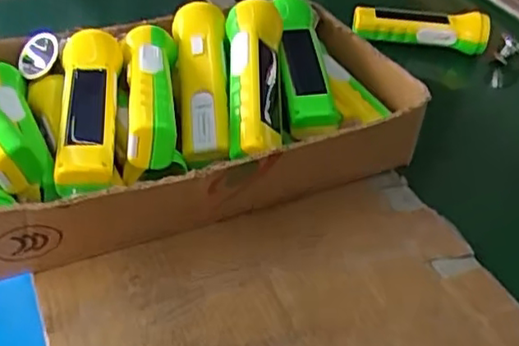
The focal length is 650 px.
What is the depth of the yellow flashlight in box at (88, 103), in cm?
52.7
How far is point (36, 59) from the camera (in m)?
0.58
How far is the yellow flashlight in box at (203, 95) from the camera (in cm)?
56.6
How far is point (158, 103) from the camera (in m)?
0.52
